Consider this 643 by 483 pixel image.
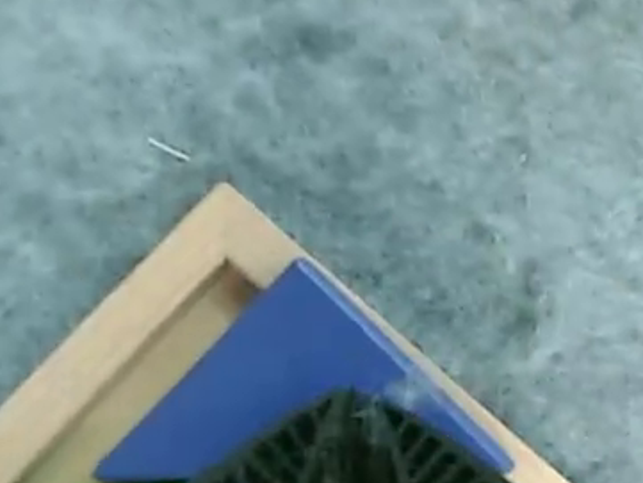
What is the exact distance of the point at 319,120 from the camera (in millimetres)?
151

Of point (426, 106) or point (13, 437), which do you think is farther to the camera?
point (426, 106)

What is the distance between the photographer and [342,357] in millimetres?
133

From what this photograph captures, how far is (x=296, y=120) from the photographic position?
0.496ft

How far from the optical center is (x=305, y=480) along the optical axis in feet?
0.339

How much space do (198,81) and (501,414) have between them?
8.2 centimetres

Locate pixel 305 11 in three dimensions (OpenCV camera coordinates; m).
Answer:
(-0.003, -0.044, 0.156)

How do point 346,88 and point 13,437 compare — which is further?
point 346,88

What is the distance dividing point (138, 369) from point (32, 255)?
1.09 inches

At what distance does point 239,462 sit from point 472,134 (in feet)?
0.255

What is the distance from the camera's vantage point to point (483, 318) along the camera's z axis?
14.3 cm

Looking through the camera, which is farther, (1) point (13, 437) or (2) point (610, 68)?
(2) point (610, 68)

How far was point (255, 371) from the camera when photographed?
0.133m

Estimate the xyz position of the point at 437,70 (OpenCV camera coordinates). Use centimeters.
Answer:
(2.2, -3.3, 15.4)

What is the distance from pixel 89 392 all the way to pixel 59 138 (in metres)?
0.047

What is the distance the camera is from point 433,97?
0.153m

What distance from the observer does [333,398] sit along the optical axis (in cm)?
11.9

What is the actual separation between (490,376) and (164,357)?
0.186 ft

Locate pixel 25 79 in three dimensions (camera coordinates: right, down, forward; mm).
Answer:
(-53, -29, 152)

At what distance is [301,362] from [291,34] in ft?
0.207

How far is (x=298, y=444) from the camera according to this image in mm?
112
